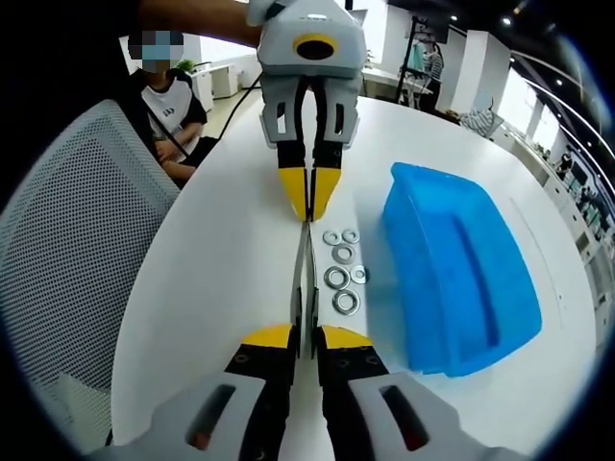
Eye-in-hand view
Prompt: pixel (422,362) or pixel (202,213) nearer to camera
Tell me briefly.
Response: Pixel (422,362) is closer.

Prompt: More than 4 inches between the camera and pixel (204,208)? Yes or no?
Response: Yes

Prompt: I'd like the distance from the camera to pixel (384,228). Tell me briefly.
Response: Around 7.2 inches.

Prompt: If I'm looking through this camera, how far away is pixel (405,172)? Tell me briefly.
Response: Depth: 6.4 inches.

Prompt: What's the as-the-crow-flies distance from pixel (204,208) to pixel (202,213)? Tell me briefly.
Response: approx 0.3 inches

